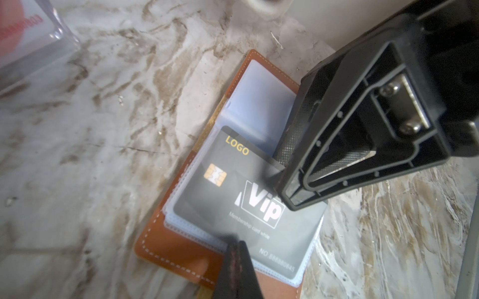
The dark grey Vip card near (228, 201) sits 1.1 inches from the gripper's fingertips.
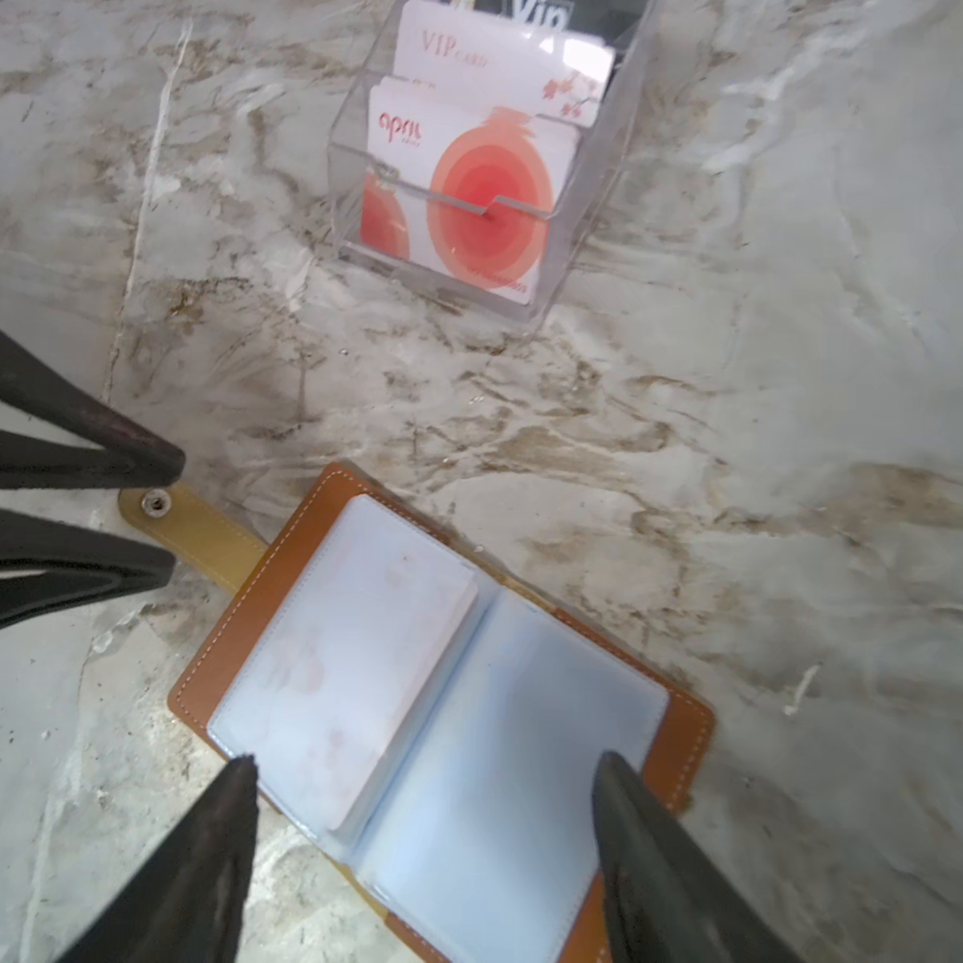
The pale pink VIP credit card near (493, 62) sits 9.2 inches from the gripper's fingertips.
